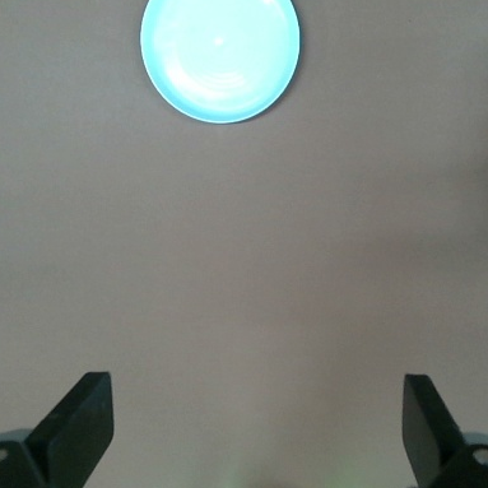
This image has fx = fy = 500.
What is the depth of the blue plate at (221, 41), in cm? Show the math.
True span: about 18.5 cm
Opposite edges: (140, 39), (298, 39)
Apparent span = 298 - 140 = 158 px
Distance = focal length * true span / apparent span = 500 * 18.5 / 158 = 58.5 cm
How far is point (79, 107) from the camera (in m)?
0.607
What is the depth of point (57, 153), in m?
0.620
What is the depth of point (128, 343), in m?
0.665
